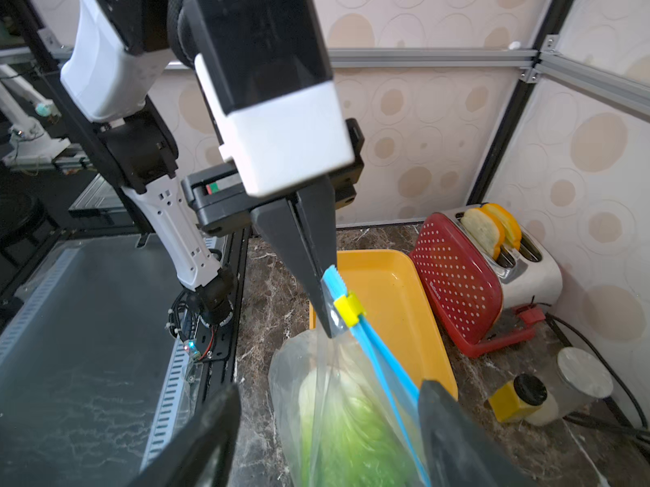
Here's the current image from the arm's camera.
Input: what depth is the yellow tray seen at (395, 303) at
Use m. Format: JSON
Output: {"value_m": 0.648}
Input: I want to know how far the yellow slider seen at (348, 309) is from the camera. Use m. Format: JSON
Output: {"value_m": 0.133}
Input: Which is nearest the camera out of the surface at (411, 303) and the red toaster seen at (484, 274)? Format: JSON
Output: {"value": "red toaster seen at (484, 274)"}
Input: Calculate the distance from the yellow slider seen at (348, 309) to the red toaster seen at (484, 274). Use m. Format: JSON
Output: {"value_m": 0.445}
